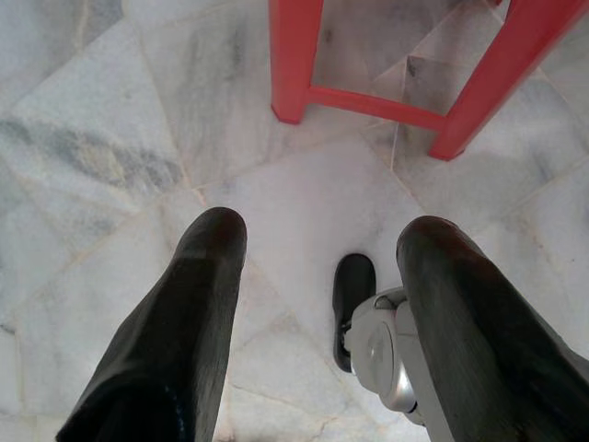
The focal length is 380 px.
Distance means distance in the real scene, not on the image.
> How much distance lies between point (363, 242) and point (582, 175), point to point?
39.8 centimetres
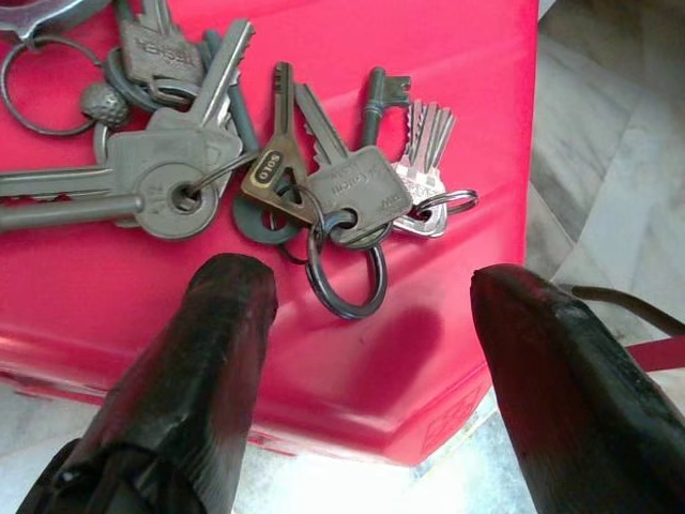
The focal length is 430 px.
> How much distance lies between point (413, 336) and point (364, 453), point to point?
3.3 centimetres
